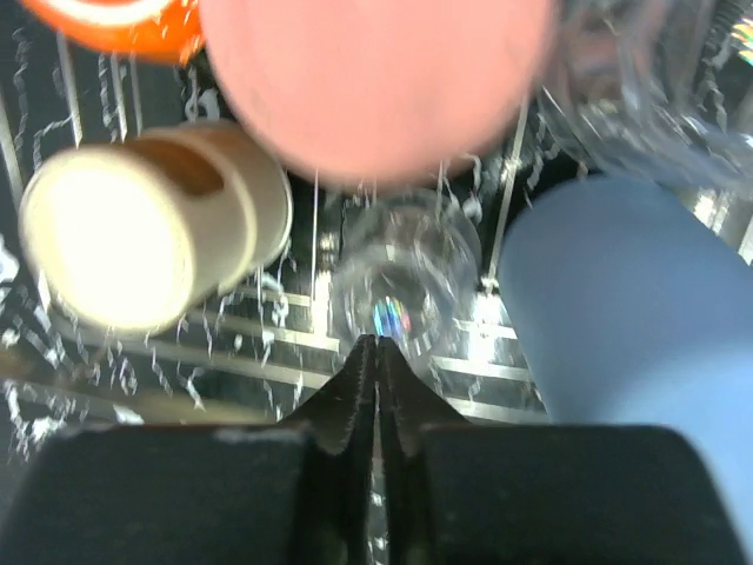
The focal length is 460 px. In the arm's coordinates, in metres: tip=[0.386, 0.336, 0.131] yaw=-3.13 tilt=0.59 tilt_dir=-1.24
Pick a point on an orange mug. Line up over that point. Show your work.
Orange mug: at (158, 30)
Where the gripper would land: (388, 321)
Error right in the image ≈ -0.059 m
Error up in the image ≈ 0.095 m
Image right, in the arm's axes = (cos(yaw), sin(yaw)) = (cos(-3.13), sin(-3.13)) = (-1.000, -0.012)
Image up, in the arm's axes = (-sin(yaw), cos(yaw)) = (0.012, -1.000)
Move = error right × image right + error up × image up = -0.059 × (-1.000, -0.012) + 0.095 × (0.012, -1.000) = (0.060, -0.094) m
Goal = tip + move = (0.386, 0.336) + (0.060, -0.094) = (0.446, 0.242) m
Length of the move = √(0.060² + (-0.094)²) = 0.112 m
Lined up to begin with (within 0.02 m)? 0.112 ≥ 0.02, so no
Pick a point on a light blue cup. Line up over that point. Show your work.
Light blue cup: at (628, 300)
Where the gripper would land: (388, 321)
Error right in the image ≈ 0.067 m
Error up in the image ≈ 0.027 m
Image right, in the arm's axes = (cos(yaw), sin(yaw)) = (cos(-3.13), sin(-3.13)) = (-1.000, -0.012)
Image up, in the arm's axes = (-sin(yaw), cos(yaw)) = (0.012, -1.000)
Move = error right × image right + error up × image up = 0.067 × (-1.000, -0.012) + 0.027 × (0.012, -1.000) = (-0.067, -0.028) m
Goal = tip + move = (0.386, 0.336) + (-0.067, -0.028) = (0.319, 0.308) m
Length of the move = √((-0.067)² + (-0.028)²) = 0.073 m
Lined up to begin with (within 0.02 m)? 0.073 ≥ 0.02, so no
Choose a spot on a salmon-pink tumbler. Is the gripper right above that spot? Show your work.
Salmon-pink tumbler: at (378, 91)
Where the gripper would land: (388, 321)
Error right in the image ≈ 0.013 m (measured in the arm's xy plane; from this camera angle, the point appears left of the landing spot)
Error up in the image ≈ 0.073 m
Image right, in the arm's axes = (cos(yaw), sin(yaw)) = (cos(-3.13), sin(-3.13)) = (-1.000, -0.012)
Image up, in the arm's axes = (-sin(yaw), cos(yaw)) = (0.012, -1.000)
Move = error right × image right + error up × image up = 0.013 × (-1.000, -0.012) + 0.073 × (0.012, -1.000) = (-0.012, -0.073) m
Goal = tip + move = (0.386, 0.336) + (-0.012, -0.073) = (0.374, 0.263) m
Length of the move = √((-0.012)² + (-0.073)²) = 0.074 m
Lined up (within 0.02 m)? 0.074 ≥ 0.02, so no
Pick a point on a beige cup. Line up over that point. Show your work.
Beige cup: at (139, 226)
Where the gripper would land: (388, 321)
Error right in the image ≈ -0.077 m
Error up in the image ≈ 0.039 m
Image right, in the arm's axes = (cos(yaw), sin(yaw)) = (cos(-3.13), sin(-3.13)) = (-1.000, -0.012)
Image up, in the arm's axes = (-sin(yaw), cos(yaw)) = (0.012, -1.000)
Move = error right × image right + error up × image up = -0.077 × (-1.000, -0.012) + 0.039 × (0.012, -1.000) = (0.077, -0.038) m
Goal = tip + move = (0.386, 0.336) + (0.077, -0.038) = (0.463, 0.298) m
Length of the move = √(0.077² + (-0.038)²) = 0.086 m
Lined up to begin with (within 0.02 m)? 0.086 ≥ 0.02, so no
